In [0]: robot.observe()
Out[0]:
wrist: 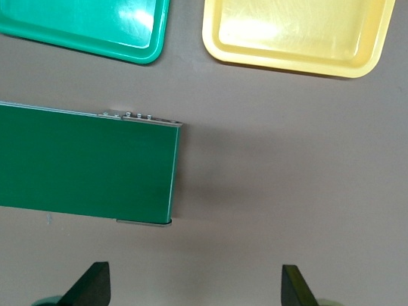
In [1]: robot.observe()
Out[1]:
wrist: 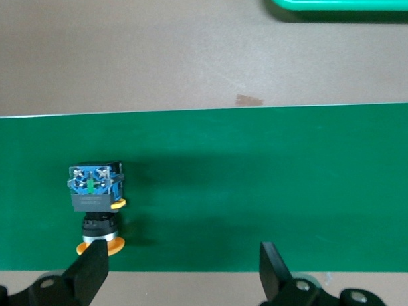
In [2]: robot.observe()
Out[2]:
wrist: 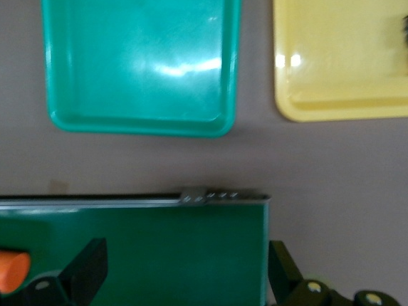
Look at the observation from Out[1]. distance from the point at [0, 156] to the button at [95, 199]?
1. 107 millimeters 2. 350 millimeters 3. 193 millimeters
1
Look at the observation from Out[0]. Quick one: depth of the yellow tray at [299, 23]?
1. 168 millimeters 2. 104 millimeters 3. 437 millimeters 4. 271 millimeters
3
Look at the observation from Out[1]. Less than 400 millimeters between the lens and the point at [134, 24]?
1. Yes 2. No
1
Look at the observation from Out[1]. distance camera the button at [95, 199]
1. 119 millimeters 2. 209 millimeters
2
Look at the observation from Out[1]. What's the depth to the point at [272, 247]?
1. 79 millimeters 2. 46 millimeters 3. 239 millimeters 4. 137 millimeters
4
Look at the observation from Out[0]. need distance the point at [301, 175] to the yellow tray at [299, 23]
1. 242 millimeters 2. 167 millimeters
1
